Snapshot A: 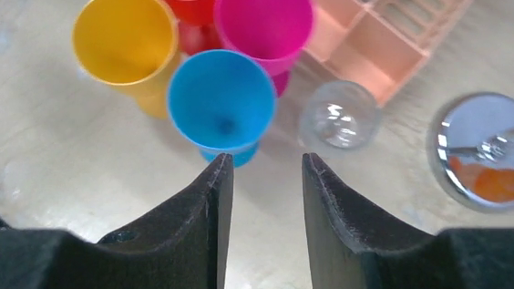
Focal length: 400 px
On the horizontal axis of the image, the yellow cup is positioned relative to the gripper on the left.
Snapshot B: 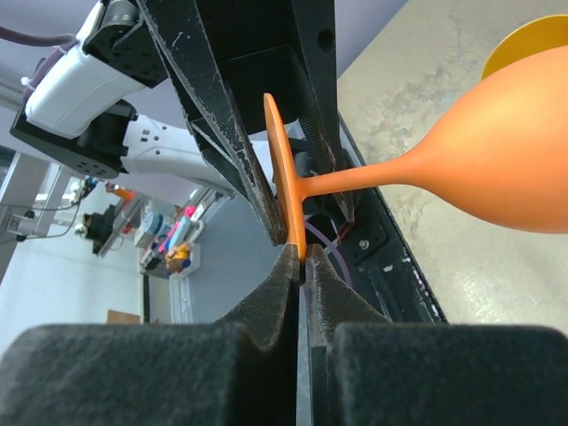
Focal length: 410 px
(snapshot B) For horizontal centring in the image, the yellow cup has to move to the left.
